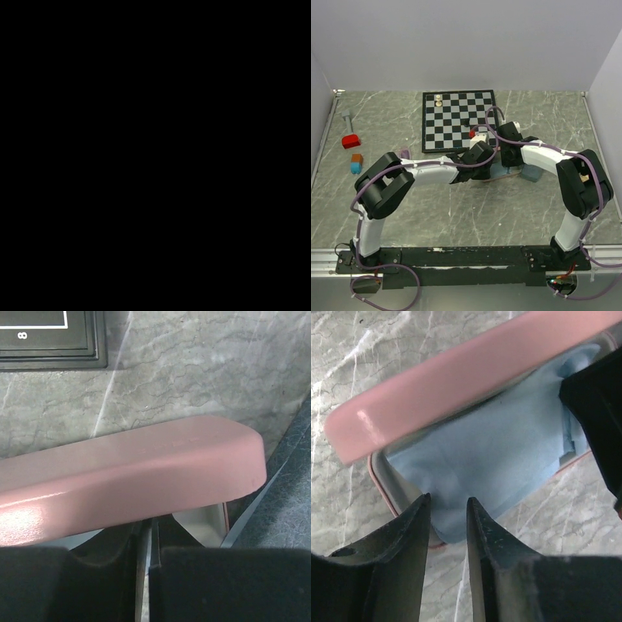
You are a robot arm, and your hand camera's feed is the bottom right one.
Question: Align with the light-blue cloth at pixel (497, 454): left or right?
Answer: Right

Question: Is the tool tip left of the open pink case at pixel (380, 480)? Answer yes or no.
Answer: No

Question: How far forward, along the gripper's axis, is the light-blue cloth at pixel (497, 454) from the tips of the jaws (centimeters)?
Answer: 2.6cm

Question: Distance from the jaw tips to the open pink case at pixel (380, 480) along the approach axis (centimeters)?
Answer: 1.1cm

